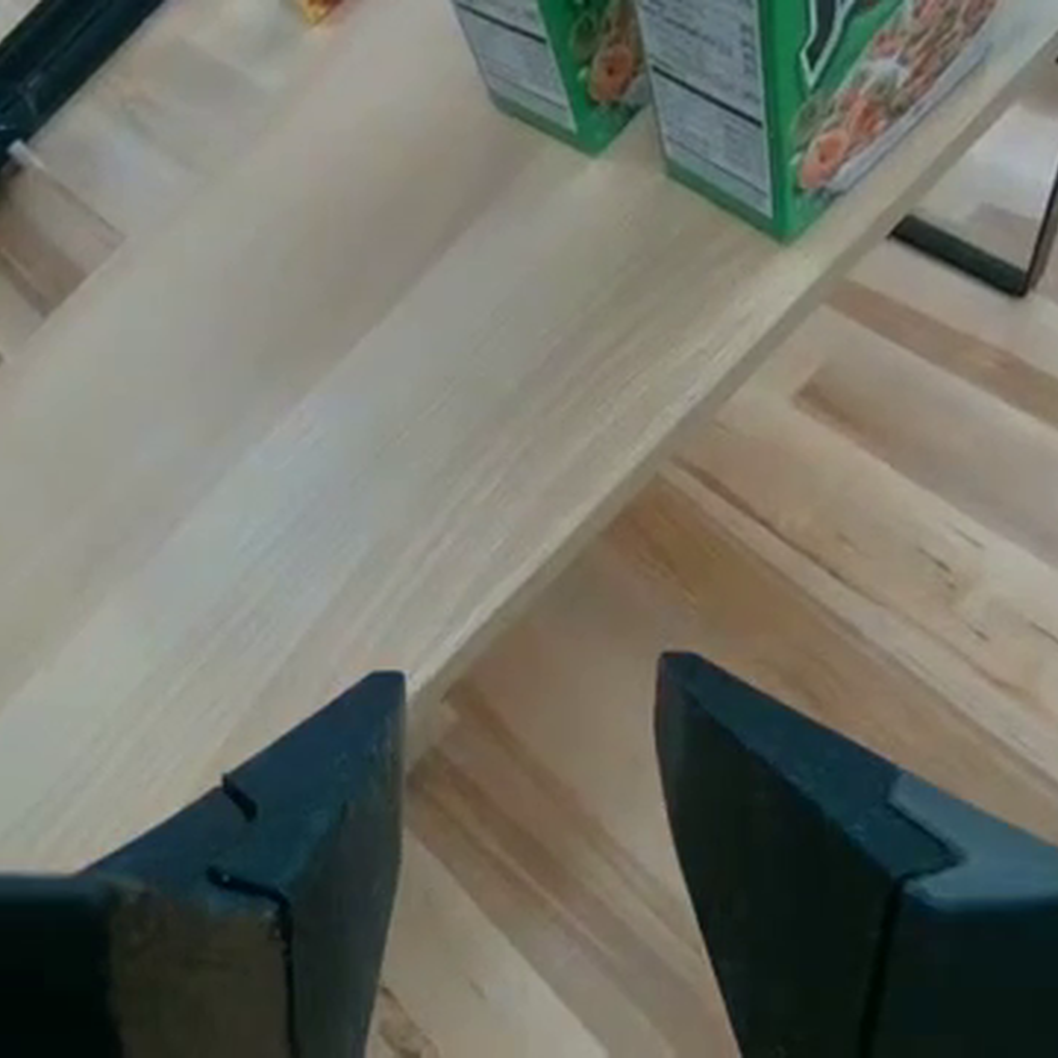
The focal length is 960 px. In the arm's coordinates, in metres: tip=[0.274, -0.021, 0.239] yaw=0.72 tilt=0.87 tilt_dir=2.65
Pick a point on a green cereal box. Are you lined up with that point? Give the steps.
Green cereal box: at (803, 83)
Going straight down, the gripper lands at: (753, 874)
Error right in the image: about 0.048 m
Error up in the image: about 0.137 m
Image right, in the arm's axes = (cos(yaw), sin(yaw)) = (cos(0.72), sin(0.72)) = (0.752, 0.659)
Image up, in the arm's axes = (-sin(yaw), cos(yaw)) = (-0.659, 0.752)
Move = error right * image right + error up * image up = 0.048 * (0.752, 0.659) + 0.137 * (-0.659, 0.752) = (-0.054, 0.135) m
Goal = tip + move = (0.274, -0.021) + (-0.054, 0.135) = (0.220, 0.114) m
Length of the move = sqrt((-0.054)^2 + 0.135^2) = 0.145 m
Lined up (within 0.02 m)? 0.145 >= 0.02, so no
